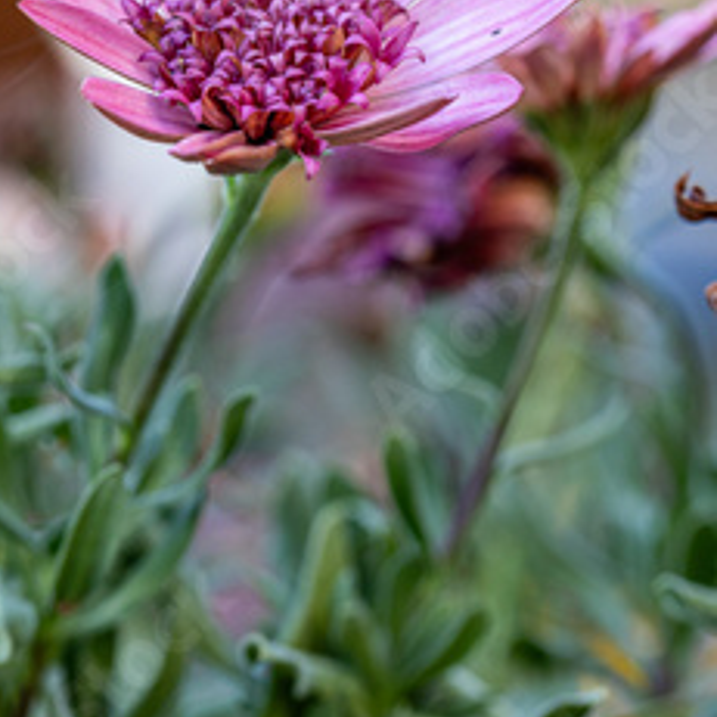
**Determine whether the green stem at (523, 364) is positioned at a distance of less than 70 centimetres from the camera.**
Yes.

**What's the camera's distance to pixel (625, 625) in centimeters?**
31.6 centimetres.

**Based on this photo, what's the distance between the green stem at (523, 364) and the dark purple flower center at (271, 41) in centimeters?**
5.4 centimetres.

**Pixel (392, 76) — depth in centimeters?**
23.5 centimetres.

**How far off is the dark purple flower center at (271, 41) from whoever took this picture in centimeters?**
24.0 centimetres.

**Need depth of pixel (60, 557) from the camera. Give it in centimeters.**
25.3 centimetres.

